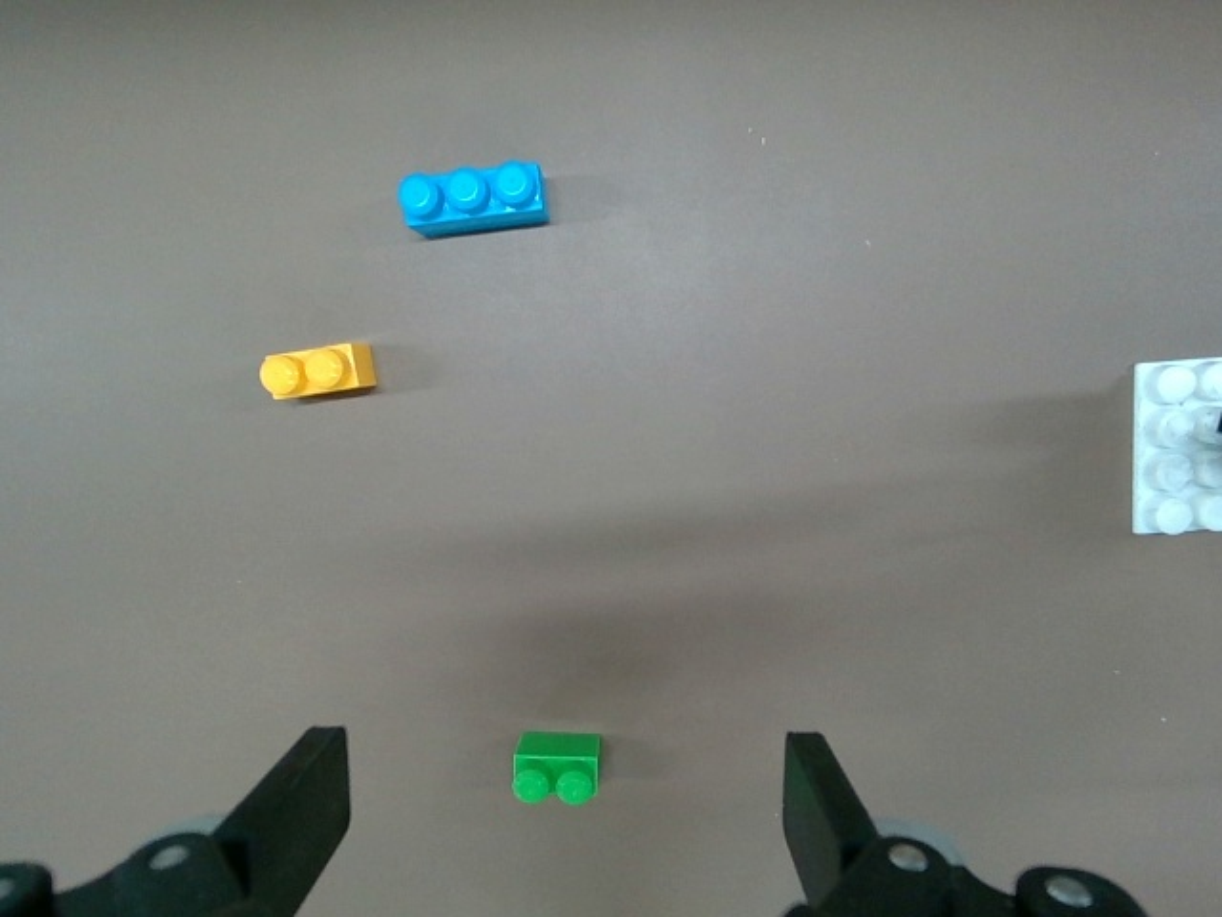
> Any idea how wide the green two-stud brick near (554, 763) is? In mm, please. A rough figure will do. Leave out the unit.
44
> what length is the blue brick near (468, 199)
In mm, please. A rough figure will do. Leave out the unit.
92
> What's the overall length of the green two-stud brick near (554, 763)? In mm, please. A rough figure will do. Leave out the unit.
62
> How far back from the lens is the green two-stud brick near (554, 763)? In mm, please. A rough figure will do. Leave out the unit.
541
